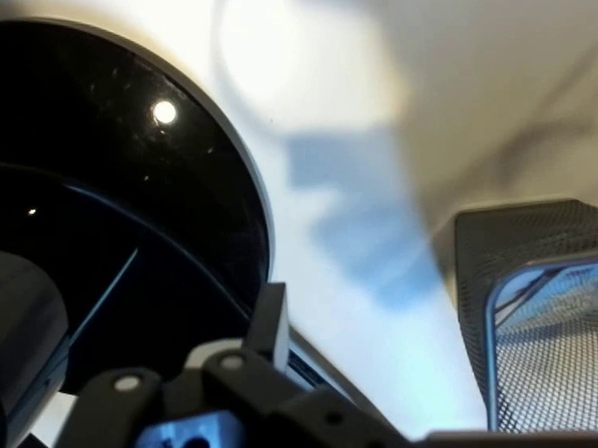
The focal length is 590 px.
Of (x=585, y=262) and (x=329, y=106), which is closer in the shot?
(x=585, y=262)

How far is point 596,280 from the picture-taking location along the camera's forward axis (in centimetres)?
24.1

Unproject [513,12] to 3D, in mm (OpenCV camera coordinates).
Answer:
(103, -102, 279)

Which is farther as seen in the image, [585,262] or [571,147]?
[571,147]

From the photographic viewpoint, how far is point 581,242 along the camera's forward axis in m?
0.230

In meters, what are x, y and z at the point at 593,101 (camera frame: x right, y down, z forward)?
(0.150, -0.063, 0.293)

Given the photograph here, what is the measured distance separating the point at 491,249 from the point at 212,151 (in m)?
0.138

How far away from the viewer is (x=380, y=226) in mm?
316

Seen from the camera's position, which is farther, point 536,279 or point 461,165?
point 461,165

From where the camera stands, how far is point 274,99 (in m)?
0.293

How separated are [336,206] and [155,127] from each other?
0.099 m

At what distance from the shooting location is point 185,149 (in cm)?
28.7

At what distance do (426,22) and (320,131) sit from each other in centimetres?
7.3

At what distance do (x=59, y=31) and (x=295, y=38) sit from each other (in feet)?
0.345

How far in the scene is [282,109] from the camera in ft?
0.968

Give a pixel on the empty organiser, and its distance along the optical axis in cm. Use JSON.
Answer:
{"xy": [555, 334], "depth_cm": 33.1}

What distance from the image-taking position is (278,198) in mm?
311

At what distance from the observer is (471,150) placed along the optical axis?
0.302 metres
